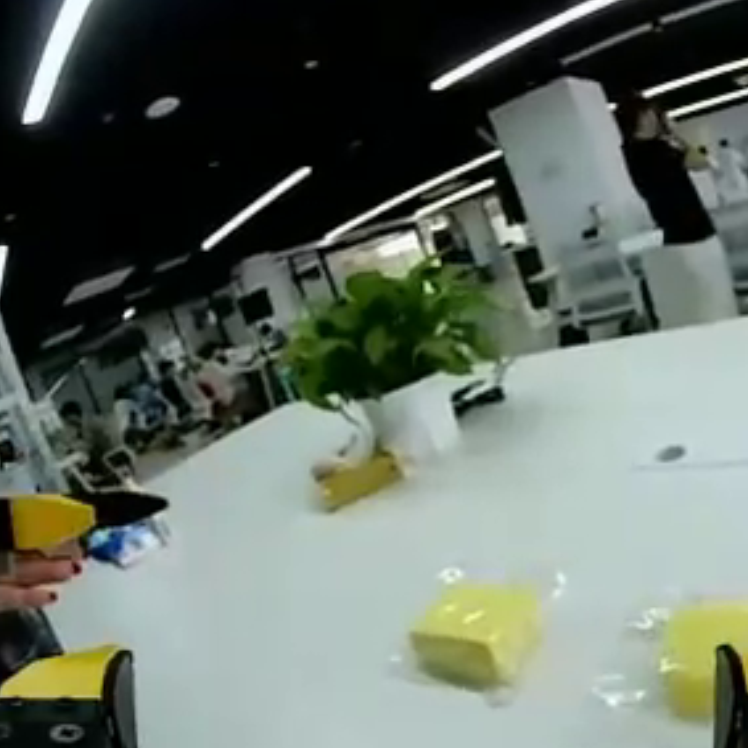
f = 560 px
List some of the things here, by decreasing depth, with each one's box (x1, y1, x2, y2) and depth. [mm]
1. white office chair: [555, 238, 648, 336], 3595 mm
2. yellow block: [317, 452, 402, 510], 850 mm
3. green potted plant: [285, 262, 497, 457], 788 mm
4. yellow sponge: [410, 584, 542, 690], 383 mm

